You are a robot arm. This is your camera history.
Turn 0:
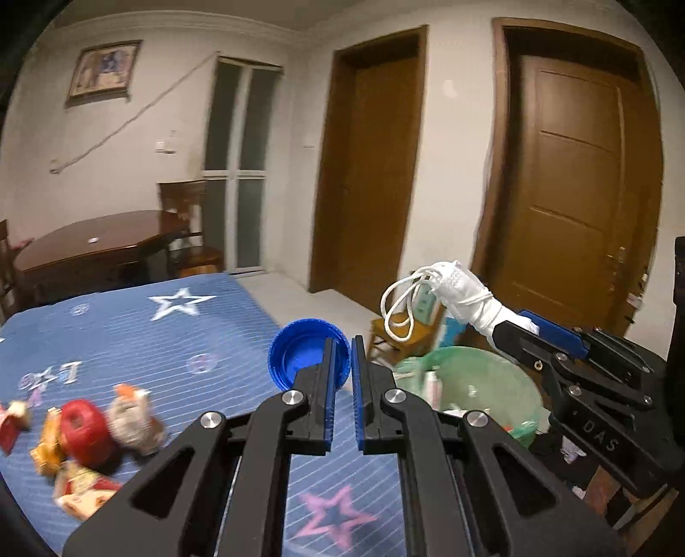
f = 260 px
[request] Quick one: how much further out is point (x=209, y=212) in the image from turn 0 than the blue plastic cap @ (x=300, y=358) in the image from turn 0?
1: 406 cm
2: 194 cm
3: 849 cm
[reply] 2
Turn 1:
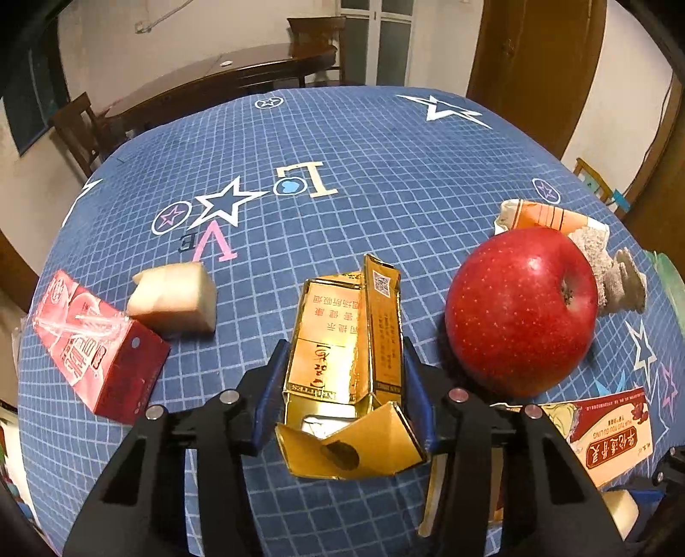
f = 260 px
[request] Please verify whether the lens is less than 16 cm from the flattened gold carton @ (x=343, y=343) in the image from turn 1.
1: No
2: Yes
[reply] 2
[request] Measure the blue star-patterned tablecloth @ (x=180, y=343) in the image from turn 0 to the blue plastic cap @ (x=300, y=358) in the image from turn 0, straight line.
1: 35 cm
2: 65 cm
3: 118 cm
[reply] 1
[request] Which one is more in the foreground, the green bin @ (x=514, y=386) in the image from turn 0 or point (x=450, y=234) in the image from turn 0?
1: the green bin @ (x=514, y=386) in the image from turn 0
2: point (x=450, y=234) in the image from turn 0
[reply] 1
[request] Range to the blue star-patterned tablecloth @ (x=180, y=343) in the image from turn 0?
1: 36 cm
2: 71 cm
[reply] 1
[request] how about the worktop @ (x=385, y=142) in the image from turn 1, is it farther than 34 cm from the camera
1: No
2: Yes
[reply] 1
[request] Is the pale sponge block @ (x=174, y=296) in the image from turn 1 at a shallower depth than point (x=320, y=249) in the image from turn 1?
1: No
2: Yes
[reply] 2
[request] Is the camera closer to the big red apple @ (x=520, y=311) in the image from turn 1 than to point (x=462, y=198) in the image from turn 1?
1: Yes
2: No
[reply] 1
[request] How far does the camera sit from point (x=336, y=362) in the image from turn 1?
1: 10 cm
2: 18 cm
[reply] 1
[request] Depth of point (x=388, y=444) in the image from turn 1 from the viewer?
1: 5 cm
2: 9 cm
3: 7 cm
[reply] 3
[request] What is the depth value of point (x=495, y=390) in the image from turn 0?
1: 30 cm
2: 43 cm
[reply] 2
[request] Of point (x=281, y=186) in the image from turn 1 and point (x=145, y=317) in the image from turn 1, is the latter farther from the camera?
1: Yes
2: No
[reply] 2
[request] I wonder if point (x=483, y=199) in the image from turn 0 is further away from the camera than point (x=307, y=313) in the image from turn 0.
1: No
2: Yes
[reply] 1
